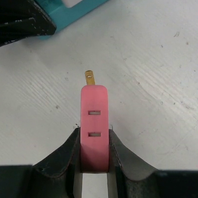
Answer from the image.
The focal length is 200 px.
Which of the pink plug located at (94, 129) and point (77, 65) is at the front, depth-wise?
[a] point (77, 65)
[b] the pink plug located at (94, 129)
Answer:
[b]
Let me know the depth of point (103, 98).
[a] 8.3 inches
[b] 4.7 inches
Answer:
[b]
Can you tell how far point (125, 55) is from the camera?
[a] 8.9 inches
[b] 2.3 inches
[c] 4.5 inches
[d] 1.2 inches
Answer:
[a]
